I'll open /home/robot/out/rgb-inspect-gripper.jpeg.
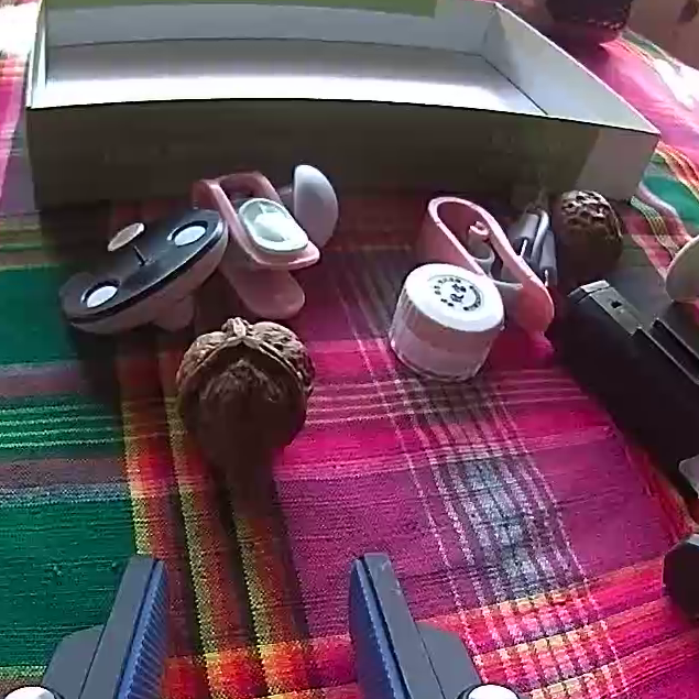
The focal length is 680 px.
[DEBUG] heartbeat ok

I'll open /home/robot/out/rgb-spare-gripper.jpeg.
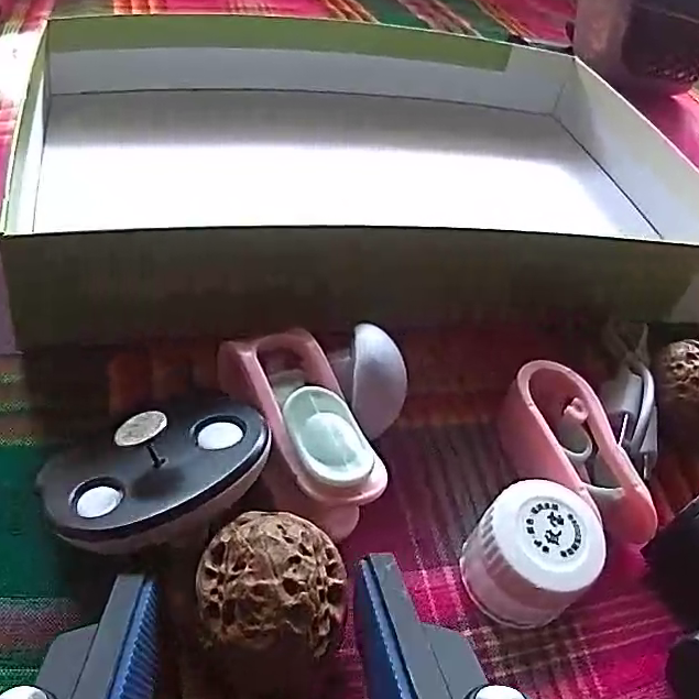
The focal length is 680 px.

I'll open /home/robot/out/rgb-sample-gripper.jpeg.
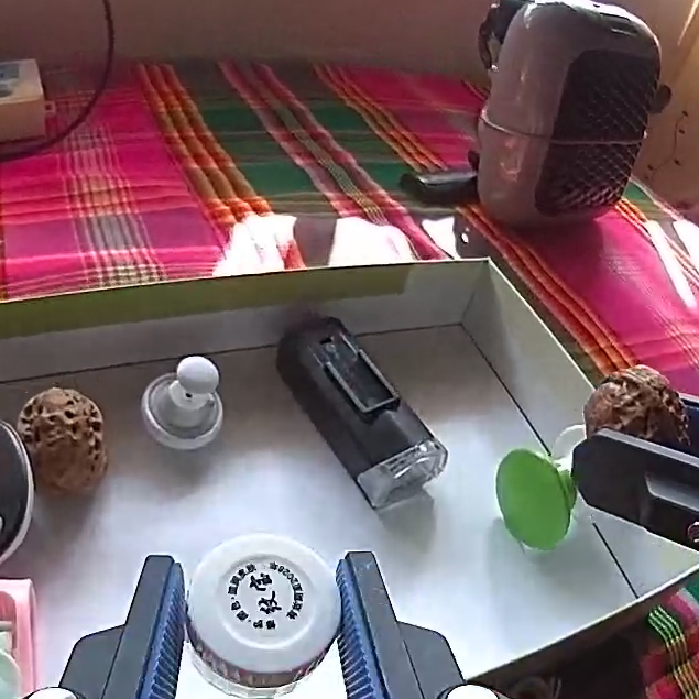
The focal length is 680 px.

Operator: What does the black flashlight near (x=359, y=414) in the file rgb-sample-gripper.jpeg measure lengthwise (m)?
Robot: 0.070 m
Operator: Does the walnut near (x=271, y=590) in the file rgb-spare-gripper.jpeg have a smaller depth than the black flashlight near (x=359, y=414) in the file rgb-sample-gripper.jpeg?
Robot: Yes
